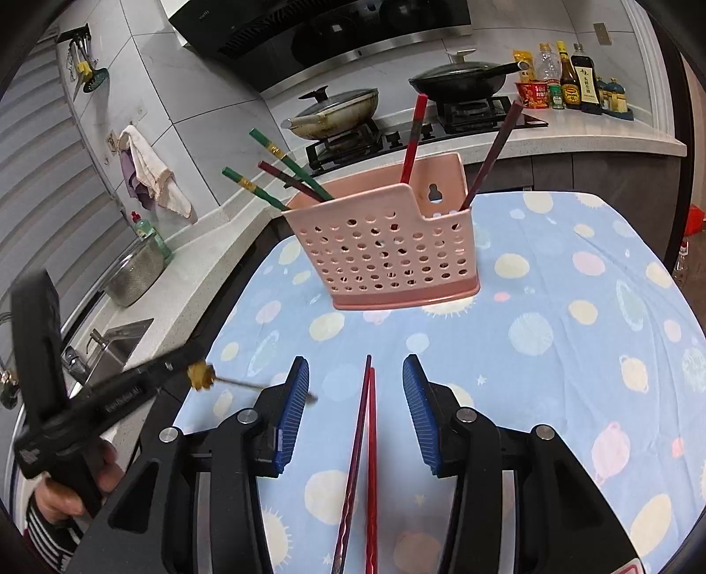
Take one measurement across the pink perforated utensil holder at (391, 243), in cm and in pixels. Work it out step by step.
Physical size: about 15.9 cm
Opposite edges: (369, 170), (397, 308)
Size in the image = sqrt((397 - 369)^2 + (308 - 170)^2) = 141 px
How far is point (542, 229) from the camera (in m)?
0.309
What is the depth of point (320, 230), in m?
0.271
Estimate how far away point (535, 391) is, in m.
0.182
